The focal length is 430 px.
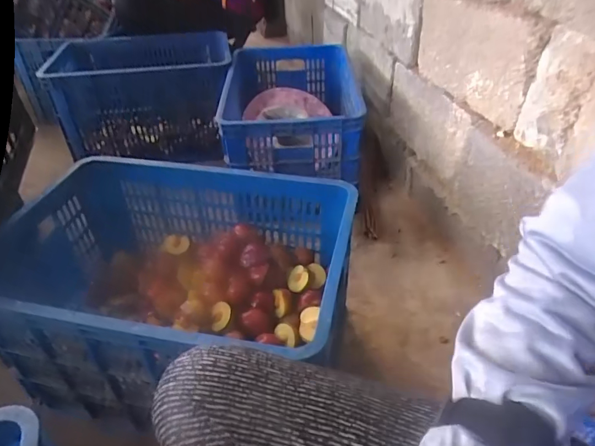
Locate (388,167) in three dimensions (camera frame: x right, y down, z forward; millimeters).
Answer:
(274, -168, 1298)

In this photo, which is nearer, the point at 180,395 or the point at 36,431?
the point at 180,395

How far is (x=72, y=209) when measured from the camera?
829mm

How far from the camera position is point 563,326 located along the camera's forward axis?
0.864 feet

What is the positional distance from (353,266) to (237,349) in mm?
685

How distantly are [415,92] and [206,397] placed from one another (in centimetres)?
91.6

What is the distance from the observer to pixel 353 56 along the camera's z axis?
1.517 meters

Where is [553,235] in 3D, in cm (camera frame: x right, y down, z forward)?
(16.2, 0.8, 27.4)

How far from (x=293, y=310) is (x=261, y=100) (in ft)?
2.735

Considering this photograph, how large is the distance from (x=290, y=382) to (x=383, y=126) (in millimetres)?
1091

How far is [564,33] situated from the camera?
620mm

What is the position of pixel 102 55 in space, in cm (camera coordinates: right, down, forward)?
(-69.0, -59.1, 152.7)

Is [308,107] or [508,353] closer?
[508,353]

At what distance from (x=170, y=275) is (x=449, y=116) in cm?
66.4

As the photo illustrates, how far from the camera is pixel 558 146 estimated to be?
25.57 inches

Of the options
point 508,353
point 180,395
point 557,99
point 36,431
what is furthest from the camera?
point 557,99

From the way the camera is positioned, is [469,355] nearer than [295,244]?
Yes

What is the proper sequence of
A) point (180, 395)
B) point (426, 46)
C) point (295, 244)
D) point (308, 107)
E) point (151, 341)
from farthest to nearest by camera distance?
1. point (308, 107)
2. point (426, 46)
3. point (295, 244)
4. point (151, 341)
5. point (180, 395)

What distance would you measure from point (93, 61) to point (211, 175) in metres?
1.043

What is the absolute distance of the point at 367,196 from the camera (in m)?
1.159

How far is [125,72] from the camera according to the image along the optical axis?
1.238 meters

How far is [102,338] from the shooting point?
1.807 ft

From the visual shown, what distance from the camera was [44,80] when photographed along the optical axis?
123.1cm
